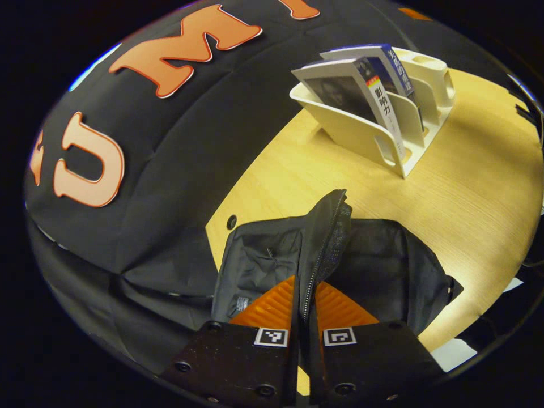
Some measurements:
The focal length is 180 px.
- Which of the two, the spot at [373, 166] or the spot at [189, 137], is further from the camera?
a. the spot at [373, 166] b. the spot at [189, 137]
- b
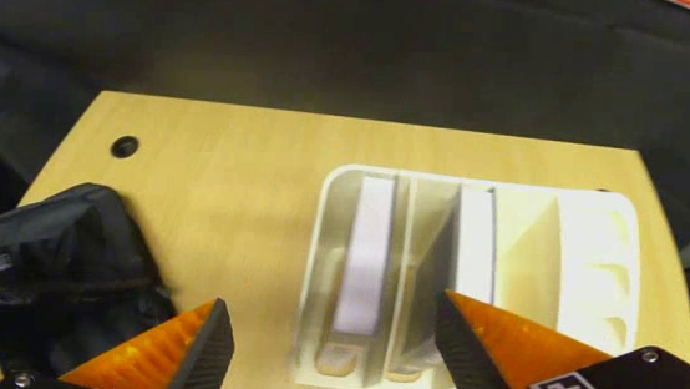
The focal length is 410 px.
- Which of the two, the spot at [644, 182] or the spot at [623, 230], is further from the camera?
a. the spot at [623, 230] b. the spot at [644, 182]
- b
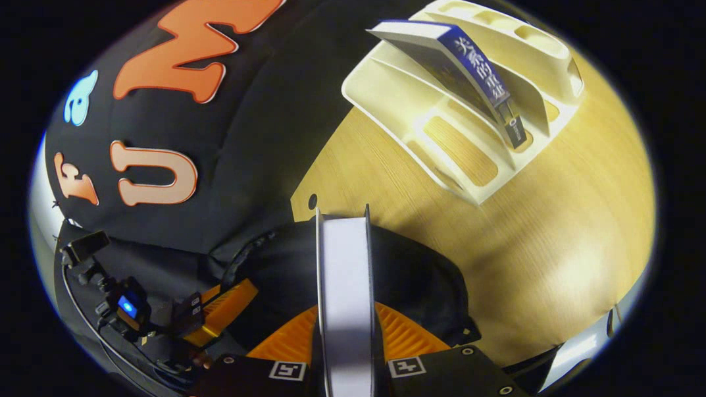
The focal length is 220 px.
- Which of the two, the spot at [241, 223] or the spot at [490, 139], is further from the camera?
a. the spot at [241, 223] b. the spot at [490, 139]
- a
